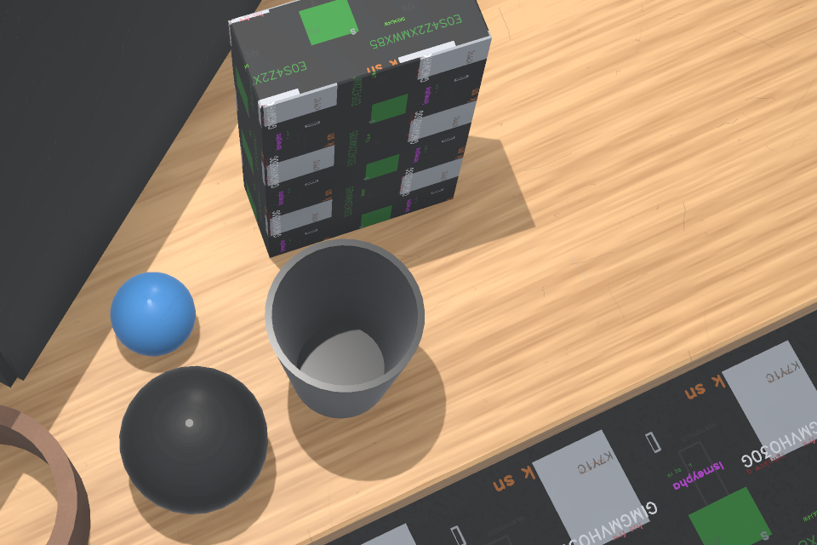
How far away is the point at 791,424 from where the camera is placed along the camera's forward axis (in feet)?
4.849

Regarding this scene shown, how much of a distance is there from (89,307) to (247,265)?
0.258ft

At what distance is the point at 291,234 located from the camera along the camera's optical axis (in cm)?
78.5

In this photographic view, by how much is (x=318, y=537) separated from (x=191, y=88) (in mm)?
227

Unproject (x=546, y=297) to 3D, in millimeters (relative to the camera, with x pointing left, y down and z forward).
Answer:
(-68, 12, 809)

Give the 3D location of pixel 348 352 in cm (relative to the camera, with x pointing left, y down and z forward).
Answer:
(2.9, 3.8, 79.0)

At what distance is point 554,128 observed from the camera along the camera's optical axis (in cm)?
83.8

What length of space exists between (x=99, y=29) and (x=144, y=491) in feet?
0.686

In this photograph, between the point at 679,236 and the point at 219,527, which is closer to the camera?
the point at 219,527

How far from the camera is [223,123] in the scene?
828mm

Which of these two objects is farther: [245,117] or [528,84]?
[528,84]

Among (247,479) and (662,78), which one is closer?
(247,479)

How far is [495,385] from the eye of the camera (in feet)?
2.605

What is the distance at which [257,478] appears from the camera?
0.773 metres

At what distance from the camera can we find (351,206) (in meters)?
0.779

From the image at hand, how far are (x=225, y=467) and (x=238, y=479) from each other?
0.011 metres

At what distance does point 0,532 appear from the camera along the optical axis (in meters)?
0.758

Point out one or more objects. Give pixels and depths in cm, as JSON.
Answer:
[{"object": "cup", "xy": [344, 324], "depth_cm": 79.3}, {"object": "box", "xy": [353, 111], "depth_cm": 67.1}]
